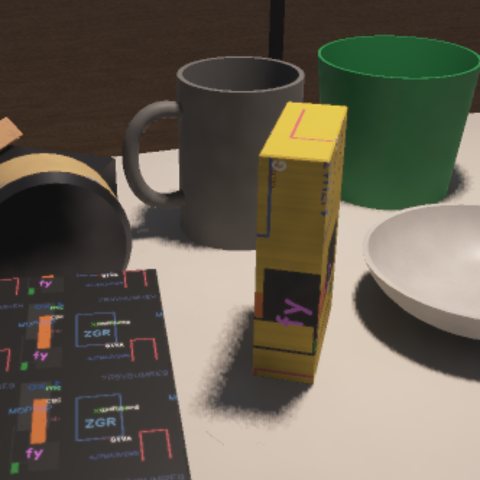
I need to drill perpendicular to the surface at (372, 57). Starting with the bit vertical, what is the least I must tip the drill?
84°
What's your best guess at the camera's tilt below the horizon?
27°
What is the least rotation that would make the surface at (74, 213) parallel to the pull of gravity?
0°
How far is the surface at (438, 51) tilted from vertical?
6°
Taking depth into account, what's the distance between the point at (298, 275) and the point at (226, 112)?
14.1 cm
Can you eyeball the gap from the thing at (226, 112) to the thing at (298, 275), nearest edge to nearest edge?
6.1 cm
